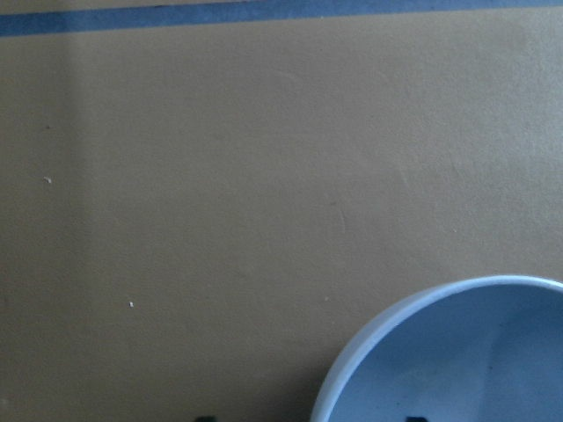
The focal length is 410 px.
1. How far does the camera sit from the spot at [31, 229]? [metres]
0.170 m.
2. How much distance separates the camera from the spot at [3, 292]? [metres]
0.167 m.
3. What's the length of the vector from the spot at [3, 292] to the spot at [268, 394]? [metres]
0.118 m.
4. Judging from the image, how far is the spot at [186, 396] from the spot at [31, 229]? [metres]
0.096 m.
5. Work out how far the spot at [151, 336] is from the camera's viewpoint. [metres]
0.172 m.
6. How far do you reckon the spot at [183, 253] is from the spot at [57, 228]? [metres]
0.053 m.
